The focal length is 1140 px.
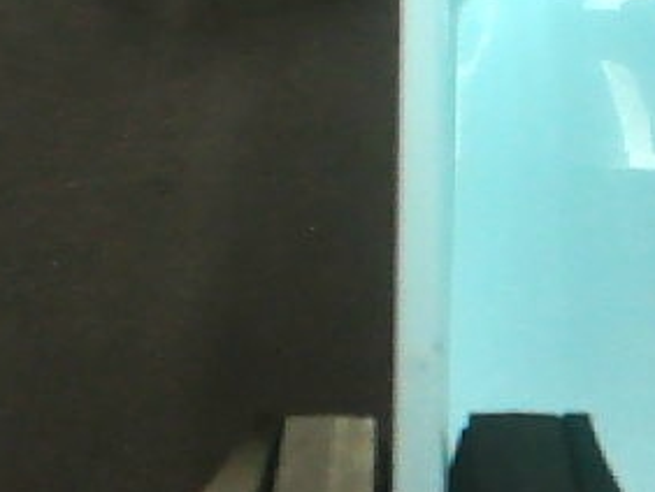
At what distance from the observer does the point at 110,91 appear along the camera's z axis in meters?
0.638

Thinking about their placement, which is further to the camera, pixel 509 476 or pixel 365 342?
pixel 365 342

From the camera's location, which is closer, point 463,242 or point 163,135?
point 463,242

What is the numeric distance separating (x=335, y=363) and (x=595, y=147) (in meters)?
0.306

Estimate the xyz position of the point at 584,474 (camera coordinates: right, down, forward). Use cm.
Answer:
(2.0, 1.8, 8.9)

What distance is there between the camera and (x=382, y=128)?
0.601 meters

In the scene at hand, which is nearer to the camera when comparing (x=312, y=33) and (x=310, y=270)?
(x=310, y=270)

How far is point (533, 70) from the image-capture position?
0.229m

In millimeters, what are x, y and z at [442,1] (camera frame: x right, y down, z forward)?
(13, -27, 124)

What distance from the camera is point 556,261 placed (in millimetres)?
217

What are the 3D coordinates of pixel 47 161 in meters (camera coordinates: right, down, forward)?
(-0.145, -0.045, 0.607)

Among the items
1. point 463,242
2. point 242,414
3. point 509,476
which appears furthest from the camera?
point 242,414

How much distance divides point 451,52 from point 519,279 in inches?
1.90

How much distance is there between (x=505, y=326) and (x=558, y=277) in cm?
1.5

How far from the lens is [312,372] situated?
0.514 m

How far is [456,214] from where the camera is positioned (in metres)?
0.219

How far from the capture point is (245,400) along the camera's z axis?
508mm

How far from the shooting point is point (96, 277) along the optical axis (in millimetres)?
556

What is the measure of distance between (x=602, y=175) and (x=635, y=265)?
0.019 metres

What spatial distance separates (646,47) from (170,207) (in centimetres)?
38.0

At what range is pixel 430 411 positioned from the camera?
95 millimetres

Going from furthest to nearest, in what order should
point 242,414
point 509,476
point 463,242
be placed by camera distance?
point 242,414 → point 463,242 → point 509,476

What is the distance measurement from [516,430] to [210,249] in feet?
1.552
